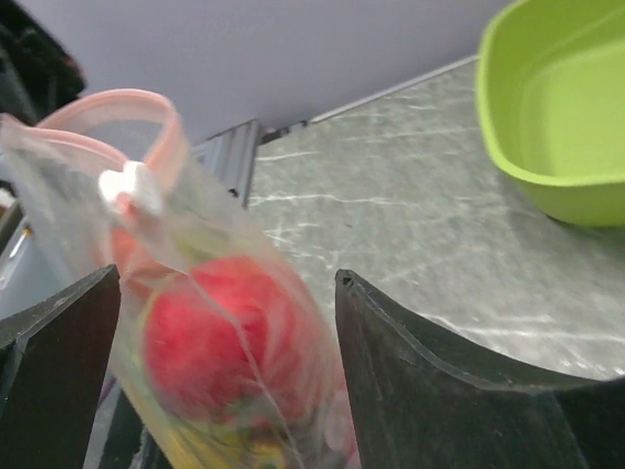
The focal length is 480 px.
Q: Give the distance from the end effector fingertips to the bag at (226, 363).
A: I'd put it at 4.3 centimeters.
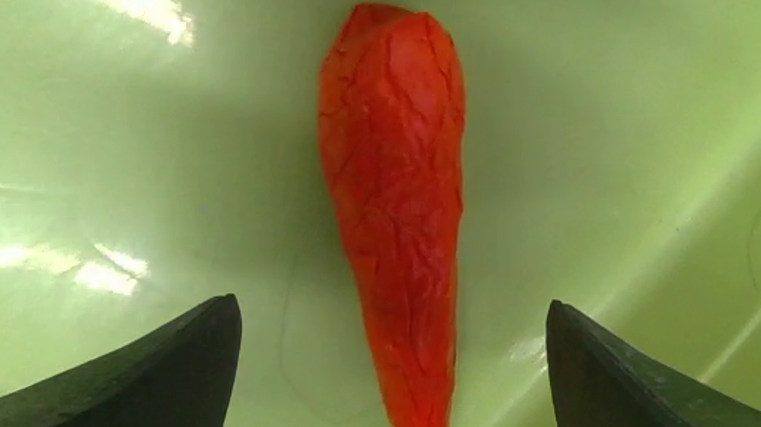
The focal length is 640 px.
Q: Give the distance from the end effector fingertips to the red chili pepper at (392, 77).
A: I'd put it at 5.4 centimeters.
